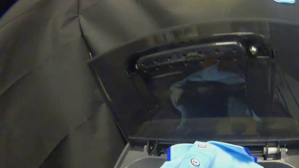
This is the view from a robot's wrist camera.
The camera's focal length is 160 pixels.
nearer the camera? pixel 221,98 or pixel 153,126 Answer: Pixel 221,98
how about the raised lid at pixel 217,87, is it farther than 0.1 metres from the camera Answer: Yes
Where along the depth axis is pixel 159,25, counting from the camera? Use metres. Answer: About 0.647 metres
